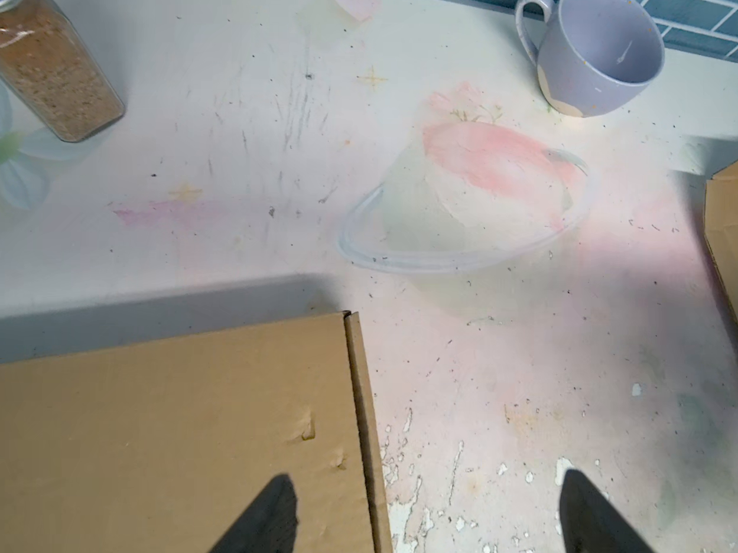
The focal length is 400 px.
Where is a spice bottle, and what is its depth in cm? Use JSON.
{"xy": [4, 16], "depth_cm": 22.5}
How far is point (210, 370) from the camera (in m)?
0.24
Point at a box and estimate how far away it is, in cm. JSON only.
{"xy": [87, 464], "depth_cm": 21.0}
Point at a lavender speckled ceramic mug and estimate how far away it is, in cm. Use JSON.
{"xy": [599, 85], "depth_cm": 37.1}
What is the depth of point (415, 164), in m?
0.38
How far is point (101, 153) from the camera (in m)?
0.31
